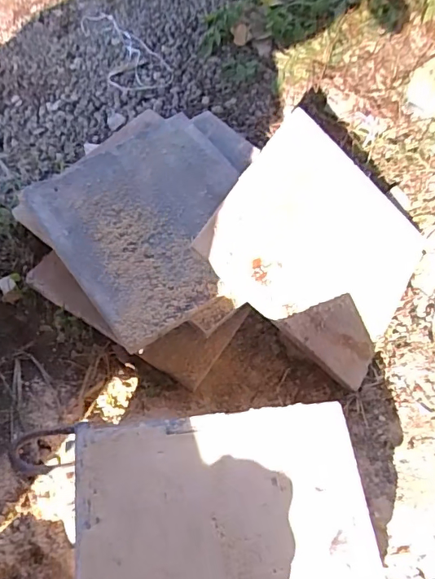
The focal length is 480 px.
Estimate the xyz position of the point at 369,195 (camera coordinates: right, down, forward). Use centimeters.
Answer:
(19.3, -11.9, 63.2)

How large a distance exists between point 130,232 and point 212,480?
303 mm

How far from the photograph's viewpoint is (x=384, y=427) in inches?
21.29

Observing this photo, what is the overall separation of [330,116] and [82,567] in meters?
0.678

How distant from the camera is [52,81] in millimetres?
763

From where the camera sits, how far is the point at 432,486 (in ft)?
1.684

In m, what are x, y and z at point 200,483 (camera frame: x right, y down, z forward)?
(-0.013, 0.155, 0.372)

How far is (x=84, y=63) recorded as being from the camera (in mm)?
776

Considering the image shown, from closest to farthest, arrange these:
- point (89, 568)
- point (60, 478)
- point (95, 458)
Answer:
point (89, 568) < point (95, 458) < point (60, 478)

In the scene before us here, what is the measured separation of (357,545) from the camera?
355 millimetres

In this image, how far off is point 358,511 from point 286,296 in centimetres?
24.0

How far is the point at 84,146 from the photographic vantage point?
697mm

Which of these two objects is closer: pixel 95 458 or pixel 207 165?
pixel 95 458

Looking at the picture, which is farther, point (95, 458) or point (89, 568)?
point (95, 458)

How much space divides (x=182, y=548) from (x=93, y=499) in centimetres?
7.8

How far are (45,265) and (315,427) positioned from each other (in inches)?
14.68

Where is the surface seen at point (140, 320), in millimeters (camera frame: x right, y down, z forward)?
(-83, 34, 507)

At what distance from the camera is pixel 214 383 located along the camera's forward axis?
549 millimetres

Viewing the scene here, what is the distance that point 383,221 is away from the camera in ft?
2.100

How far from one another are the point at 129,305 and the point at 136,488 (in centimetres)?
20.4

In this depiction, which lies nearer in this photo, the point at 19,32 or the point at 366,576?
the point at 366,576

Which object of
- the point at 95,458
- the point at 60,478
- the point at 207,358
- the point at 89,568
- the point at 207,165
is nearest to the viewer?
the point at 89,568

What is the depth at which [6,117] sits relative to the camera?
72.9cm
